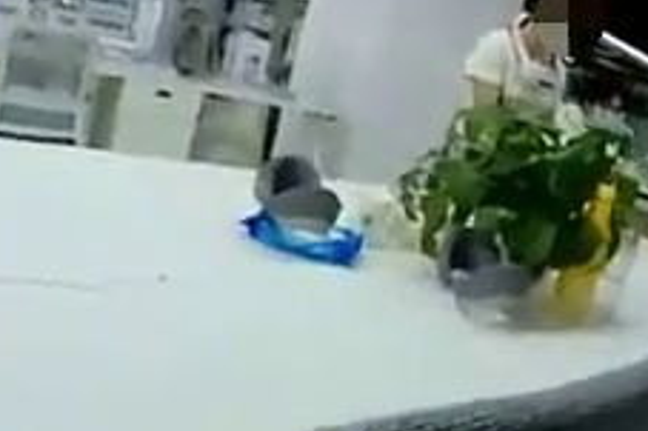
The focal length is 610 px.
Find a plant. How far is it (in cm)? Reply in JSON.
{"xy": [512, 175], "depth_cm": 84.9}
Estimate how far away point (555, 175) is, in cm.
81.6
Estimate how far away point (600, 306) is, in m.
0.959
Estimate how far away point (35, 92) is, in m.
2.491
